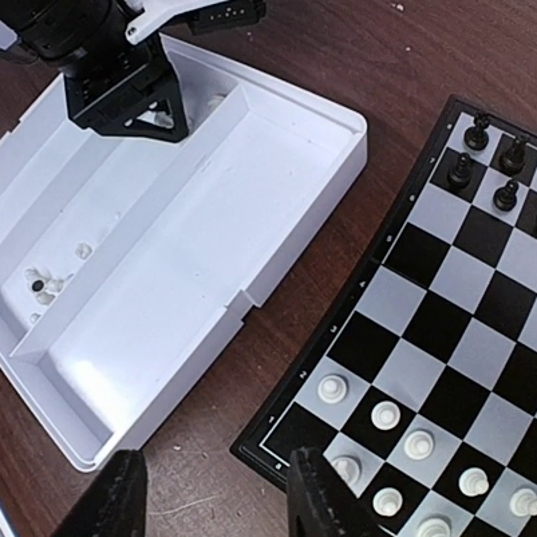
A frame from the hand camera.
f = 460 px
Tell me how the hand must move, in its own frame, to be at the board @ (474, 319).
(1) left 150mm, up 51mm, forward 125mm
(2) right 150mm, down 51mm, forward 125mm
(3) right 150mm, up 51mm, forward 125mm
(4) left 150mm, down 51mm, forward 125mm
(2) right 150mm, down 51mm, forward 125mm
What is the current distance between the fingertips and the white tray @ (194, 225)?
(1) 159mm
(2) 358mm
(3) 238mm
(3) 238mm
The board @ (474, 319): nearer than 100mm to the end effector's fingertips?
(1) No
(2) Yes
(1) No
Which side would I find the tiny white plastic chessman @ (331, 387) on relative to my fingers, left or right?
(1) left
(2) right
(2) right
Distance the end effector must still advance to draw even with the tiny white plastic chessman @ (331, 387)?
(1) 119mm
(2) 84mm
(1) 119mm
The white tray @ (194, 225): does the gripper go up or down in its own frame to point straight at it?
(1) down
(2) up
(1) down
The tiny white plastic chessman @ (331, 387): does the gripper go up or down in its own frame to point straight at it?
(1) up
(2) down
(2) down
